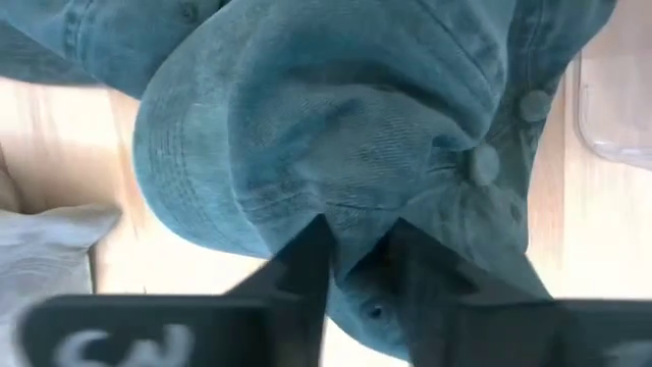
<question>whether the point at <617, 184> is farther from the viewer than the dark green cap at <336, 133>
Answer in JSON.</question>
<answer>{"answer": true}</answer>
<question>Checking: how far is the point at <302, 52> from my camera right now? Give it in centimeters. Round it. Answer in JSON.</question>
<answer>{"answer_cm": 9}</answer>
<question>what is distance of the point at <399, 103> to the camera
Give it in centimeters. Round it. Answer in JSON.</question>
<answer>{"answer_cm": 9}</answer>
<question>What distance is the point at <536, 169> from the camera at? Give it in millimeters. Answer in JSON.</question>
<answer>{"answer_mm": 192}</answer>
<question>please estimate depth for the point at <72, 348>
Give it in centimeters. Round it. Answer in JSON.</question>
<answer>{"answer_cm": 4}</answer>
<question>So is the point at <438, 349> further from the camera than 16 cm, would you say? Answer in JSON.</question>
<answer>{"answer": false}</answer>
